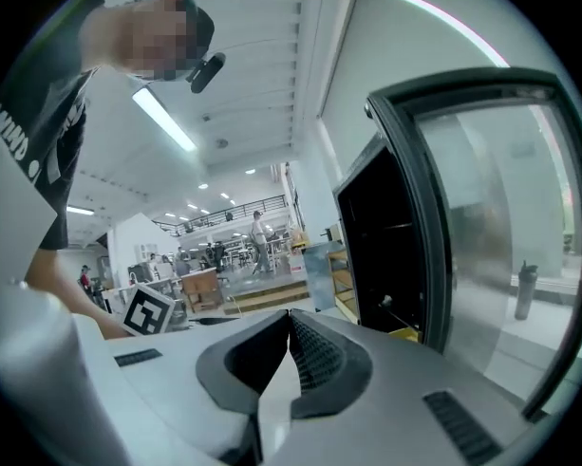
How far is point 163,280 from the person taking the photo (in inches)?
97.69

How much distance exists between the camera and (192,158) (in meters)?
2.211

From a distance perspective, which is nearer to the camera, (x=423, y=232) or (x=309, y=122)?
(x=423, y=232)

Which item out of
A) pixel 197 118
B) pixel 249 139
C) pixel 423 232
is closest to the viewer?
pixel 423 232

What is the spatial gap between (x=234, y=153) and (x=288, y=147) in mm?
1170

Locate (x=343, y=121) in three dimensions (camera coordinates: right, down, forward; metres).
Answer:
(0.592, -1.277, 1.333)

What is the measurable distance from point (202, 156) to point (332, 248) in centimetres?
289.1

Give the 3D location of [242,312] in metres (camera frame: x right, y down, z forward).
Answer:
(-0.791, 1.302, 2.080)

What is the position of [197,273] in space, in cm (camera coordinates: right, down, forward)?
(-181.0, 78.1, 239.8)

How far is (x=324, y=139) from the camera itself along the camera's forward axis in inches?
71.49

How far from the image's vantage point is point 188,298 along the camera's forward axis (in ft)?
7.664

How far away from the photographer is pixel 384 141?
190mm

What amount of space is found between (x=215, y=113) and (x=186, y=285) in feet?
9.953

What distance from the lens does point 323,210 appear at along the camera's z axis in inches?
88.11

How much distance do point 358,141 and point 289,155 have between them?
199.6 cm

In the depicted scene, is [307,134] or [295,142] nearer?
[307,134]

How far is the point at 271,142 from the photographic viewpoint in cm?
265.4

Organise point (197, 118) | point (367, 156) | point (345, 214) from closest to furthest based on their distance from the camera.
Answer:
point (367, 156) < point (345, 214) < point (197, 118)

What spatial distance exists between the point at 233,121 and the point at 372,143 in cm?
252.6

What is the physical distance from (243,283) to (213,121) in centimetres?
322.6

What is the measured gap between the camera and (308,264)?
165.7 cm

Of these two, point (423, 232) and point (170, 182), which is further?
point (170, 182)

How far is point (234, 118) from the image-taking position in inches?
70.26
